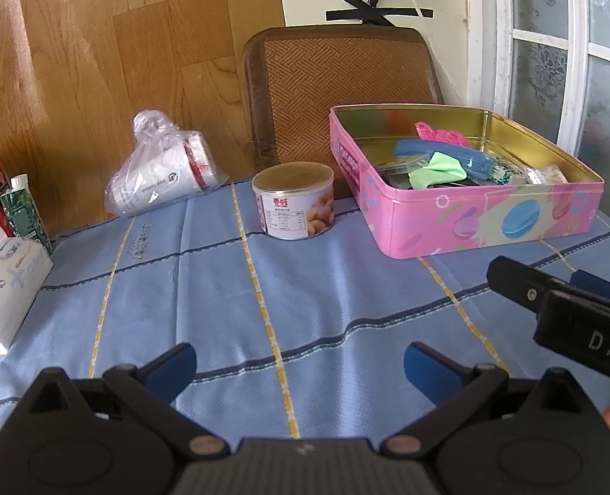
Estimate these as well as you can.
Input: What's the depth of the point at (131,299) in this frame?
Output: 277 millimetres
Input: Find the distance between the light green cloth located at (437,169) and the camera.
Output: 342 millimetres
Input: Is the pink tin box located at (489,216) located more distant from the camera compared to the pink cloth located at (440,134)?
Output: no
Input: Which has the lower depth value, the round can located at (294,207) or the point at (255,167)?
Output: the round can located at (294,207)
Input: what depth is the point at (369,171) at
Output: 289 millimetres
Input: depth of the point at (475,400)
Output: 67 millimetres
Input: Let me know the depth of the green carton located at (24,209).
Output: 340 millimetres
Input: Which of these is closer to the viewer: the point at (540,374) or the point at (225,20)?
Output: the point at (540,374)
